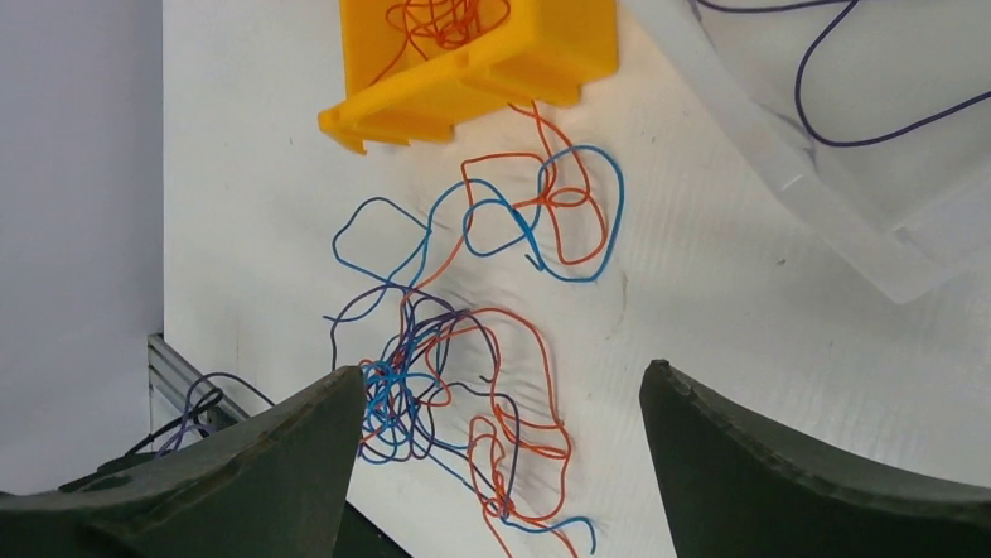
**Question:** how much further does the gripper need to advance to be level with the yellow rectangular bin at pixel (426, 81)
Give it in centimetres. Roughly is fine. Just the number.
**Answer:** 13

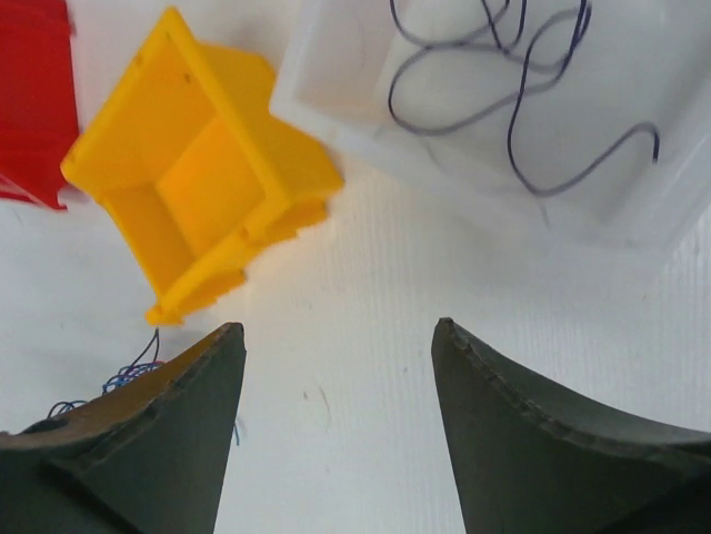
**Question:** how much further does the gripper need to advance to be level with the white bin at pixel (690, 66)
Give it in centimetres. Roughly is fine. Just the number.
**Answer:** 12

